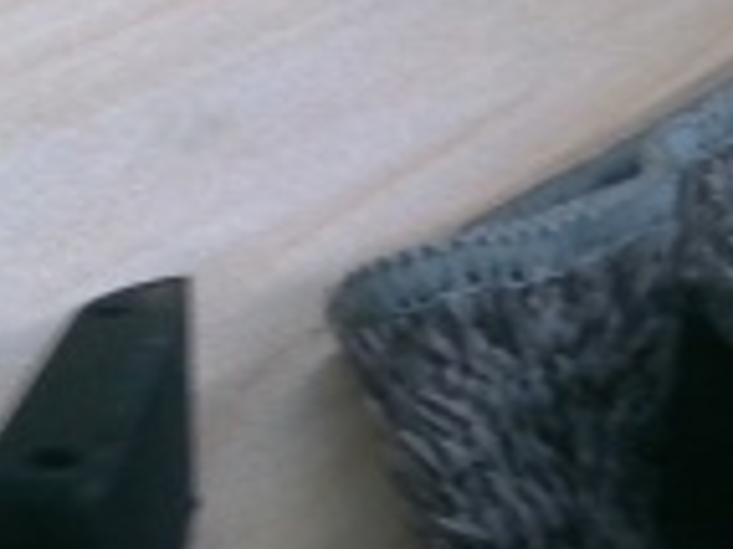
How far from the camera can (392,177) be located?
0.130 m

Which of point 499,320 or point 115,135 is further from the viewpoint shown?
point 115,135

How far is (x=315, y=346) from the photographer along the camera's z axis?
12.1 cm

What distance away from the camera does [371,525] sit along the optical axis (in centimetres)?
11.5

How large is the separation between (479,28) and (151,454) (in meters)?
0.080

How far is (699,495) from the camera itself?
0.089 m

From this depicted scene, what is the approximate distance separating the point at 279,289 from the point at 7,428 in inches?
1.96

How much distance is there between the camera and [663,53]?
14.5 centimetres

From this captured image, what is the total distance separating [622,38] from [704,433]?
0.071m

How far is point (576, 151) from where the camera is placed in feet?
0.448

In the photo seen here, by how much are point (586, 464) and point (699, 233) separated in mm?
24

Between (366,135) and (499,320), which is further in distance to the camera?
(366,135)

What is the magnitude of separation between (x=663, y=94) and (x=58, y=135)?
2.95 inches

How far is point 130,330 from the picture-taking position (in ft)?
0.293

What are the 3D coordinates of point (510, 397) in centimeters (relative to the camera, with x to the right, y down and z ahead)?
(1.2, 1.0, 9.3)

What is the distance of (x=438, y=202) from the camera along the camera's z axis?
0.427ft

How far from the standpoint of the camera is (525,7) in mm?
143

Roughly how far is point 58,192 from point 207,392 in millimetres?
28

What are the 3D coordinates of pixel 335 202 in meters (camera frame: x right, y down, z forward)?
(-0.004, -0.008, 0.127)

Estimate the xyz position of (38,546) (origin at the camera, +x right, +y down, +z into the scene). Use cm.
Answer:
(-2.1, 1.7, 6.9)
